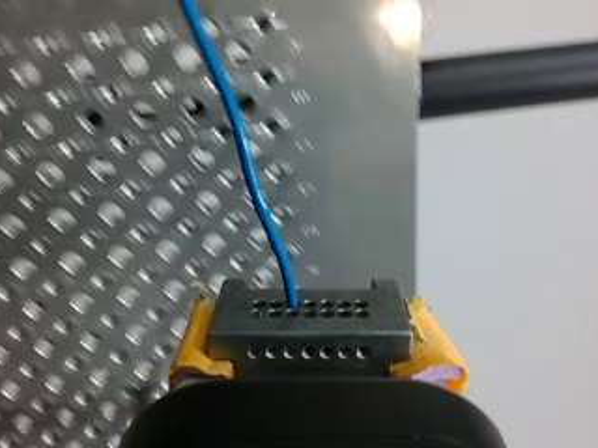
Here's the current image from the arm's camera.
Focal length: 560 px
the point at 292,84 depth from viewpoint (metres)	0.228
distance camera to the point at 318,53 (metres)	0.225
distance from the point at 350,135 to the point at 488,243 (metres)	0.130
